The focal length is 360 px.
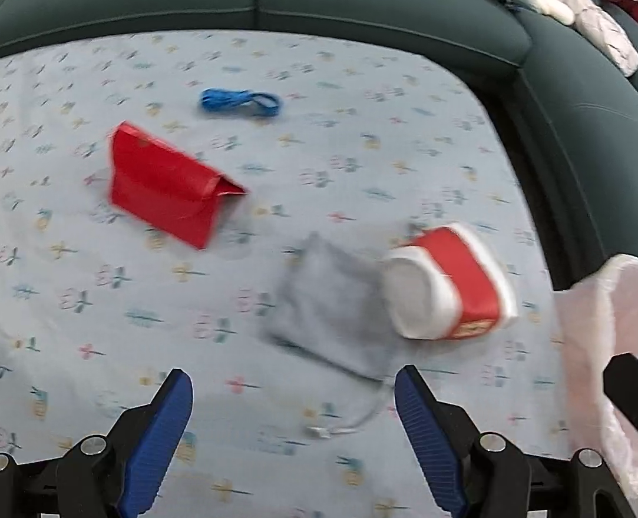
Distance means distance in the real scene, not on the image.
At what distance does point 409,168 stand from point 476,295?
136 mm

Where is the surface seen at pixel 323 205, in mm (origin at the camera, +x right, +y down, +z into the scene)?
(4, -39, 262)

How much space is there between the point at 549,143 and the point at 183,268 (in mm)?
823

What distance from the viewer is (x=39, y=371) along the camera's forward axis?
0.555ft

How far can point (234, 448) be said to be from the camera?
179mm

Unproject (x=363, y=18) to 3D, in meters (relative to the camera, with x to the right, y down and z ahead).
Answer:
(0.106, -0.527, 0.667)

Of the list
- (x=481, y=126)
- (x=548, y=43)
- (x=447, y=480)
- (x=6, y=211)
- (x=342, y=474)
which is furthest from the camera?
(x=548, y=43)

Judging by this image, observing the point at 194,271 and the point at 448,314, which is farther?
the point at 194,271

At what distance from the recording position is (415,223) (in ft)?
0.889

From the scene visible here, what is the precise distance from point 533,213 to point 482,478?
1.052 meters

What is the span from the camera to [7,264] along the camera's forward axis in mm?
193

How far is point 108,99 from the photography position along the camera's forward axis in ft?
0.911

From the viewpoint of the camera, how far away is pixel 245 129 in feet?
0.929

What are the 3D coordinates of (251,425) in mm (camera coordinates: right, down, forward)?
(-37, 94, 187)

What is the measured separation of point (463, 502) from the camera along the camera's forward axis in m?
0.061

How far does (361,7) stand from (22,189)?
2.400 ft

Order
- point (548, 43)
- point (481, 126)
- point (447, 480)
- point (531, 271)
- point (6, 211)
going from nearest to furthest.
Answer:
point (447, 480) → point (6, 211) → point (531, 271) → point (481, 126) → point (548, 43)

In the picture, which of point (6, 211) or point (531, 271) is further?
point (531, 271)

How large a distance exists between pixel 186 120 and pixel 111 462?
0.278 meters

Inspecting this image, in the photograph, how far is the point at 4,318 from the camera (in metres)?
0.176

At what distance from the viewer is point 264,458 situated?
7.07 inches

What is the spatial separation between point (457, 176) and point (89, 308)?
1.015 feet

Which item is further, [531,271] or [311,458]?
[531,271]
